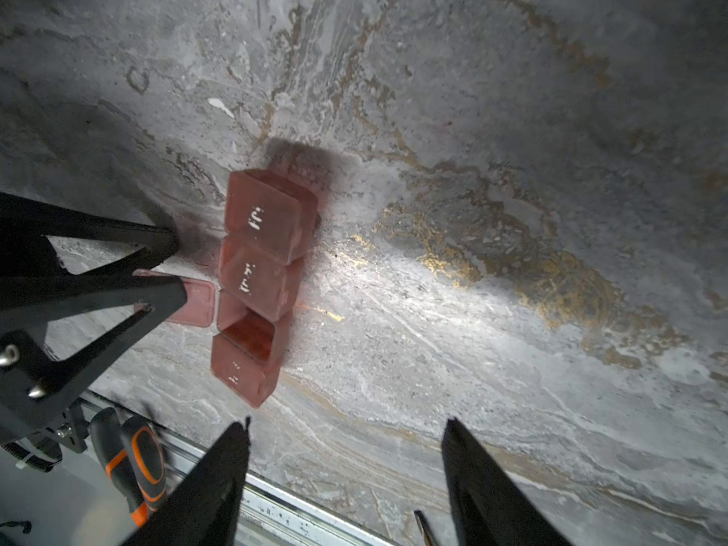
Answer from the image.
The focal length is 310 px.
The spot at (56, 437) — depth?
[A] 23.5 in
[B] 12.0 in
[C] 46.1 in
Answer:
B
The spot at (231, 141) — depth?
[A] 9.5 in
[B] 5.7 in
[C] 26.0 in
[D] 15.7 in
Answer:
B
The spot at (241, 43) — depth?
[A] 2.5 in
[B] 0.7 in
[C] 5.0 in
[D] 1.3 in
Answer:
C
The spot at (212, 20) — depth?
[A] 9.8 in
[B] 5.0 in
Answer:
B
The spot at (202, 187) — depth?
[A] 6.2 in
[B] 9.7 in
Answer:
A
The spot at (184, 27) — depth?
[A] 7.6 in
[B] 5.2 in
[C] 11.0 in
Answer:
B
